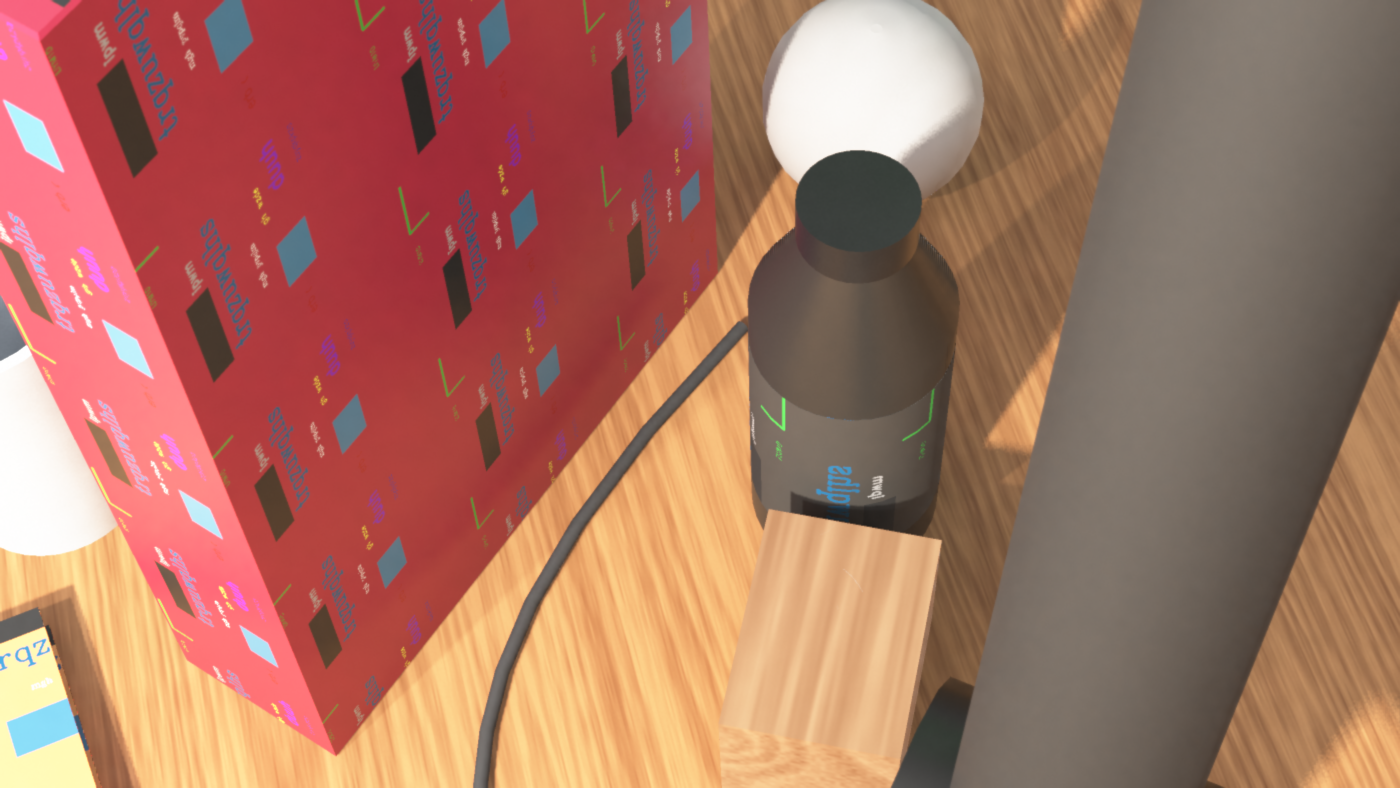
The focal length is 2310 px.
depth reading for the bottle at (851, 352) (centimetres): 56.4
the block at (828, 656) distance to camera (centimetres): 58.7
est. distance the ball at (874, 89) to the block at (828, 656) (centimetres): 17.3
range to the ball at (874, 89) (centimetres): 66.5
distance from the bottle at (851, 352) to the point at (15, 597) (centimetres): 25.8
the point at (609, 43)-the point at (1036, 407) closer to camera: point at (609, 43)
